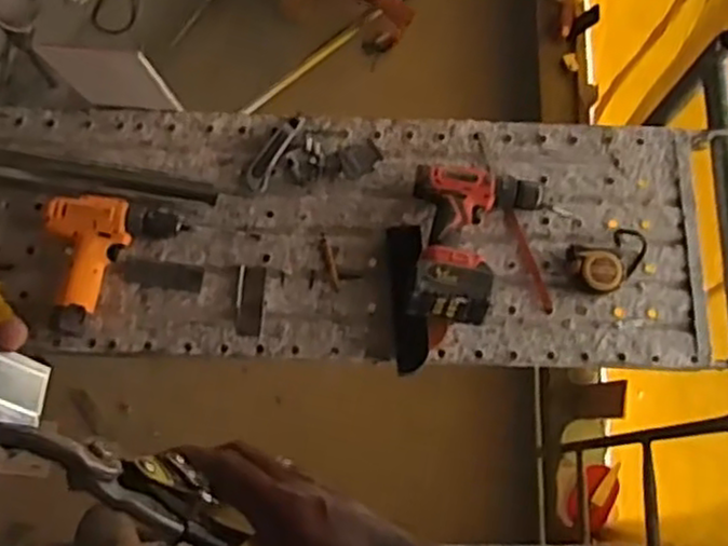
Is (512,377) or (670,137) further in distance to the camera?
(512,377)

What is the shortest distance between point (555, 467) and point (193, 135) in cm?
171.2

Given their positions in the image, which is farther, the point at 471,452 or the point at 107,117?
the point at 471,452

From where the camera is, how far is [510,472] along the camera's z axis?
7.743ft

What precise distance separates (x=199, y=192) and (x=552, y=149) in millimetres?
555

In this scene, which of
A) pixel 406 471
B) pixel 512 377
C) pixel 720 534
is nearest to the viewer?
pixel 720 534

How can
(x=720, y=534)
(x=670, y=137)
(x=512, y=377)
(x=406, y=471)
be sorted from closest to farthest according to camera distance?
(x=670, y=137)
(x=720, y=534)
(x=512, y=377)
(x=406, y=471)

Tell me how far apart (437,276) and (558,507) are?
1.609 meters

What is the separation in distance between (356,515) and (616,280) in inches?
31.81

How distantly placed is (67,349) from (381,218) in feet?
1.625

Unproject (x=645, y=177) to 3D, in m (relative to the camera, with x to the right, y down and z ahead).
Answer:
(0.439, -0.149, 1.183)

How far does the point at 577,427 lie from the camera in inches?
100.13

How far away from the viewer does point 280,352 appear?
1.093m

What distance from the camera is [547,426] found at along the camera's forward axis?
8.026 feet

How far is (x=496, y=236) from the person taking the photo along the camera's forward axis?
1141 millimetres

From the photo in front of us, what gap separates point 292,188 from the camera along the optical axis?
1.155 meters

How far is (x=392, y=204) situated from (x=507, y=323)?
249 mm

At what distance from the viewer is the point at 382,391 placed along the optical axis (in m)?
2.636

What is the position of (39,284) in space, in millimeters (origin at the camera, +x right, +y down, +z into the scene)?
(-473, 17, 1106)

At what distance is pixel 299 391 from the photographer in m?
2.741

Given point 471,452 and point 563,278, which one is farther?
point 471,452

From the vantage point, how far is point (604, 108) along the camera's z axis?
8.581 ft

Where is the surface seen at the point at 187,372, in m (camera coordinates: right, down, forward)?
(-0.655, 0.371, 2.813)
